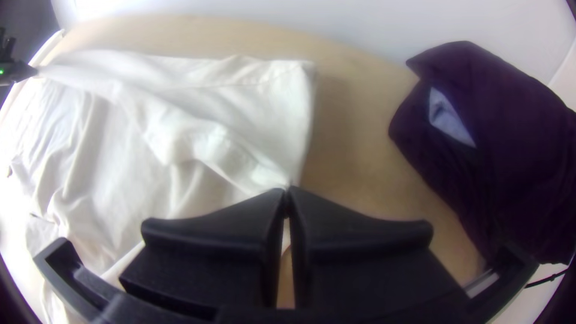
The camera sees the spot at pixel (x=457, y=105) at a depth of 0.13m.
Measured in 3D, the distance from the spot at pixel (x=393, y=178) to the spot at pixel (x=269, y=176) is 0.12m.
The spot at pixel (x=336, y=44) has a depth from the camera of 0.30m.
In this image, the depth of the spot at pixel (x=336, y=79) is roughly 0.25m.
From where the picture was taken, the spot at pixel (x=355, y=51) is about 0.29m away.
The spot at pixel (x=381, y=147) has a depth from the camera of 0.20m.
